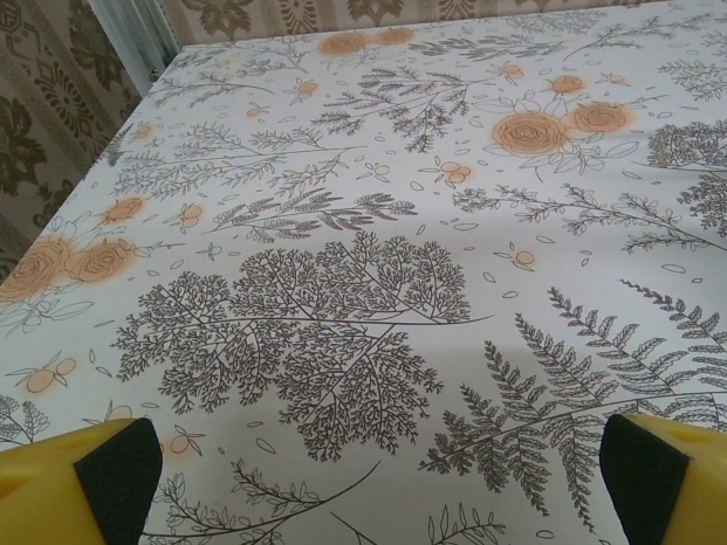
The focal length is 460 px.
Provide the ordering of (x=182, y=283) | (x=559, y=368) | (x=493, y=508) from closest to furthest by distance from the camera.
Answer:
(x=493, y=508), (x=559, y=368), (x=182, y=283)

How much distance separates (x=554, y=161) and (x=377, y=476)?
179 millimetres

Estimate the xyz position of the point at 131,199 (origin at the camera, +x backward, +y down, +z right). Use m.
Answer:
(-0.269, -0.043, -0.136)

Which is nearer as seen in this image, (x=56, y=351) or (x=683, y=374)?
(x=683, y=374)

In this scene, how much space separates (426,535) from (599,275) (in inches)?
4.82

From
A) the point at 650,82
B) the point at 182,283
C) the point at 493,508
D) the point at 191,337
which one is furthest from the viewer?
the point at 650,82

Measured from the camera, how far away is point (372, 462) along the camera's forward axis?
0.506 ft

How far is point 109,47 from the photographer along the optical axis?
40.1 cm

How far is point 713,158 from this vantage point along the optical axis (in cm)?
22.1

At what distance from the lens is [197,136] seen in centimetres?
30.3

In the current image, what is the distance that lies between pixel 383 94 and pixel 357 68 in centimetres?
4.4

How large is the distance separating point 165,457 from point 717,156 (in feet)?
0.927

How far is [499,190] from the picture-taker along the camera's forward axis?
22.8cm

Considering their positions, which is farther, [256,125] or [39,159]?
[39,159]

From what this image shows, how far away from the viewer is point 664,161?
22.4 centimetres

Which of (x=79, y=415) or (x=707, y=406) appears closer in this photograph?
(x=707, y=406)

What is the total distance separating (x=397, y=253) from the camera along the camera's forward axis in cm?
21.2

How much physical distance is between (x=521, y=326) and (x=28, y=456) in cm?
15.6

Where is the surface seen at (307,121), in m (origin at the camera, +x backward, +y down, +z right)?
(-0.294, -0.098, -0.036)

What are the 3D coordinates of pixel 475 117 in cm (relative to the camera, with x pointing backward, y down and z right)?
(-27.0, -9.2, 6.7)

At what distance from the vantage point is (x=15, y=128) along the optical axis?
316 millimetres

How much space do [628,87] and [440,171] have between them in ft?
0.436

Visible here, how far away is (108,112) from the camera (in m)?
0.399
